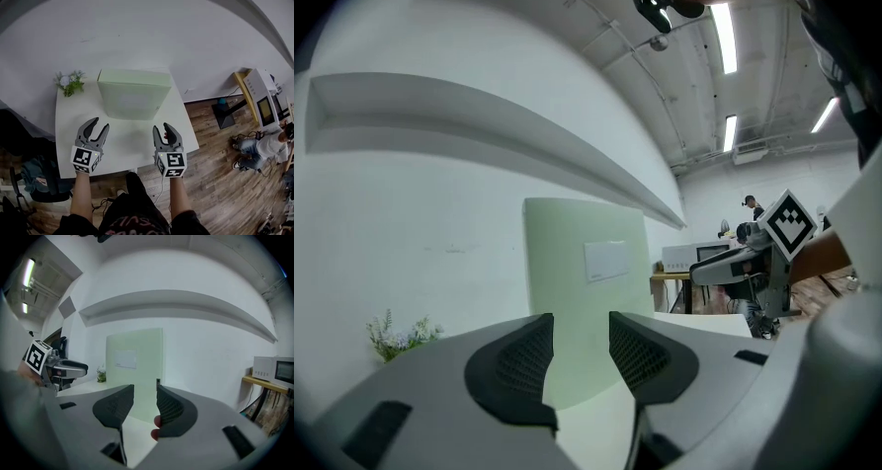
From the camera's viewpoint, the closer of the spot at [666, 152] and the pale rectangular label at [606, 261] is the pale rectangular label at [606, 261].
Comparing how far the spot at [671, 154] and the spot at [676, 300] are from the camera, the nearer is the spot at [676, 300].
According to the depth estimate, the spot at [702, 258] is 1.1 metres from the camera.
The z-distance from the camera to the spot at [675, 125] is 2.2 metres.
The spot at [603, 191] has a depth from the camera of 1.0 metres.
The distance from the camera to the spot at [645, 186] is 1.2 metres.
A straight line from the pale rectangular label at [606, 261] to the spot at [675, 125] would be 3.3 metres long.
